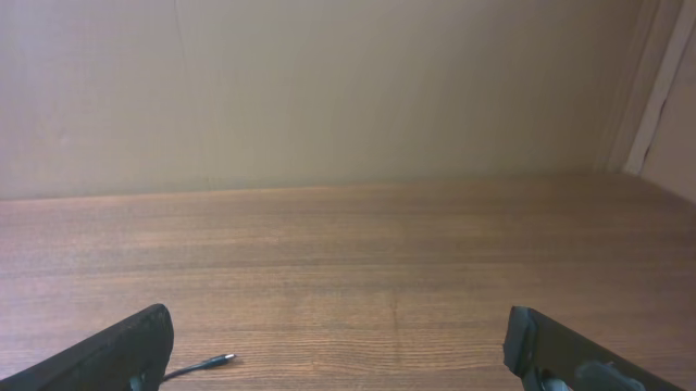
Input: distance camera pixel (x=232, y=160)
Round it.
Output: 63 centimetres.
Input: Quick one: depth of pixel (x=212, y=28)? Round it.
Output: 54 centimetres.
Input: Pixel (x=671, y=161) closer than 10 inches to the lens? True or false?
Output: False.
